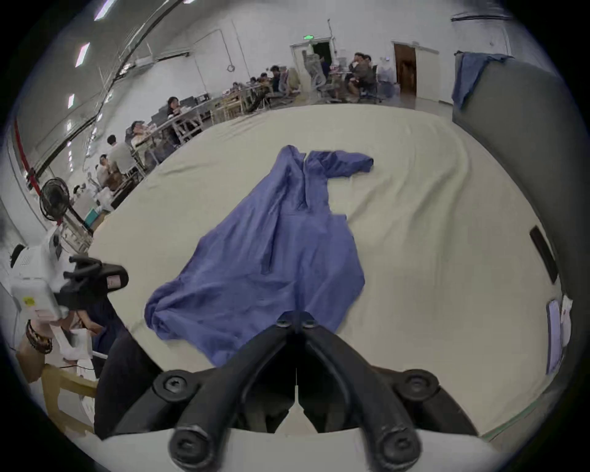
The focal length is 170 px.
farther from viewpoint the surface at <399, 315> vs the surface at <396, 223>	the surface at <396, 223>
Euclidean distance the surface at <319, 242> to the surface at <375, 264>	8.8 cm
Euclidean the surface at <399, 315>–the surface at <408, 312>	1.4 cm
the surface at <375, 264> vs the surface at <183, 200> nearer	the surface at <375, 264>
the surface at <319, 242> camera depth	25.8 cm
